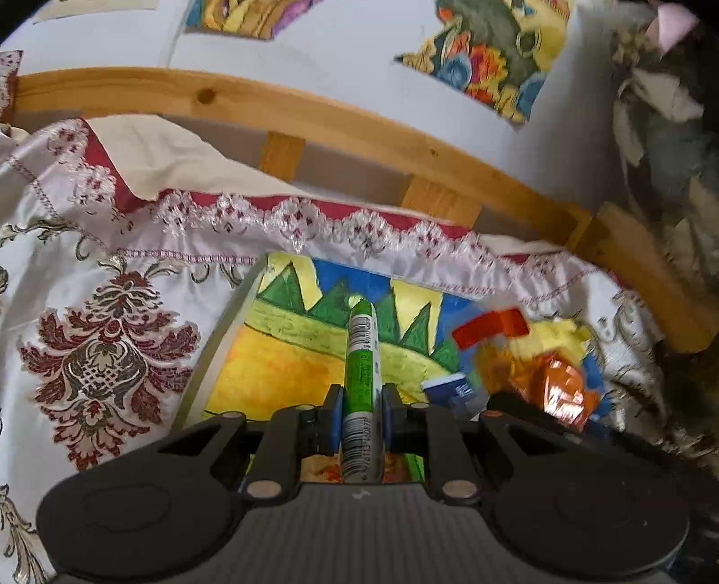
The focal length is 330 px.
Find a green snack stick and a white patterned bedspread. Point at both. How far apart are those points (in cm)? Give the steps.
Green snack stick: at (362, 360), depth: about 15.7 cm
White patterned bedspread: at (104, 360), depth: about 19.0 cm
Gap across the image: about 19.2 cm
Depth gap = 19.0 - 15.7 = 3.3 cm
Distance = sqrt(gap across the image^2 + depth gap^2) = sqrt(19.2^2 + 3.3^2) = 19.5 cm
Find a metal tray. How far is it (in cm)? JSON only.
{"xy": [225, 333], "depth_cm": 23.1}
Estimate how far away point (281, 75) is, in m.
0.34
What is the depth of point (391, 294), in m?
0.31
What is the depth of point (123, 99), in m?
0.25
